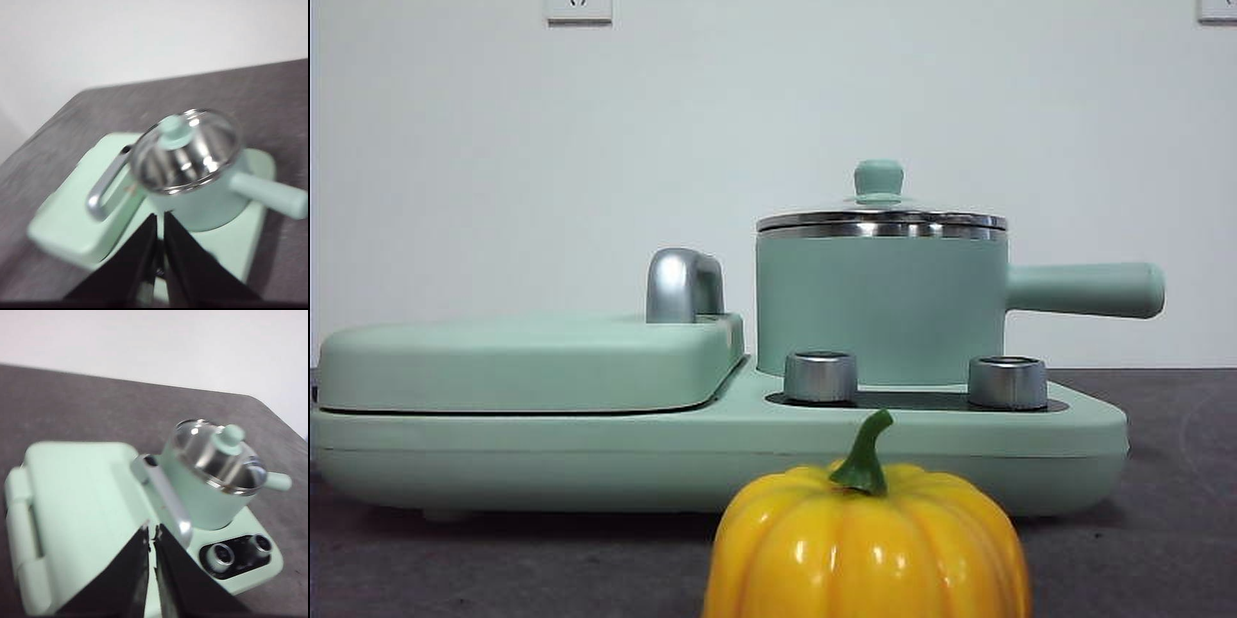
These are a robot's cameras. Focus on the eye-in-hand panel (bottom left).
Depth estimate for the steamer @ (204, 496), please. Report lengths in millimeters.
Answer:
389 millimeters
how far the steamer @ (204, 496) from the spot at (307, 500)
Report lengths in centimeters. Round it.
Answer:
45 centimeters
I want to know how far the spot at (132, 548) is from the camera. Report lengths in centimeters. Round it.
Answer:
10 centimeters
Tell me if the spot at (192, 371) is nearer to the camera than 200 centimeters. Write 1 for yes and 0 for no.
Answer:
1
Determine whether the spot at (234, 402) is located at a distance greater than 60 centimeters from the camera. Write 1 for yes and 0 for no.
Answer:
1
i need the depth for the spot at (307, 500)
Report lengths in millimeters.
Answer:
721 millimeters
